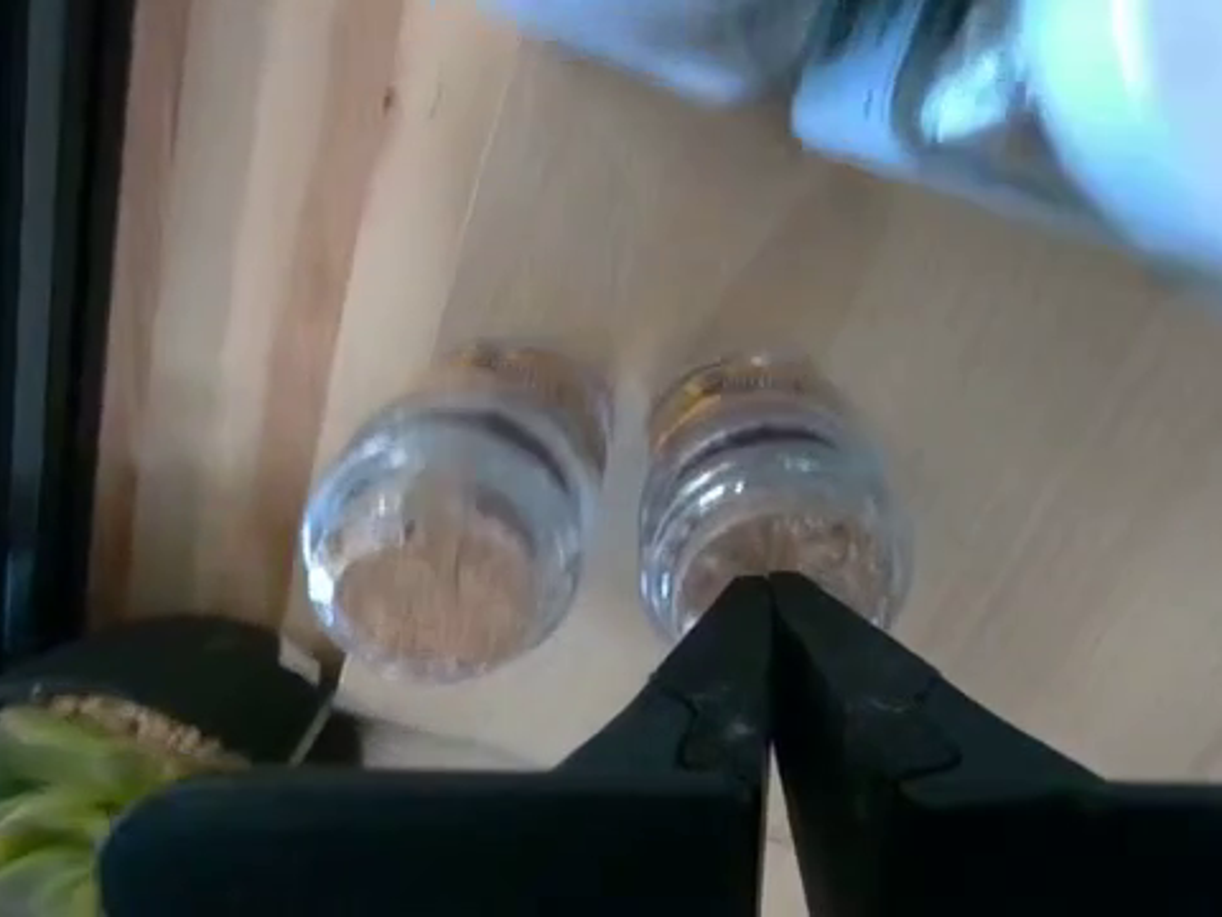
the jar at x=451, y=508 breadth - 1.5 in
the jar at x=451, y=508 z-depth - 4.1 in
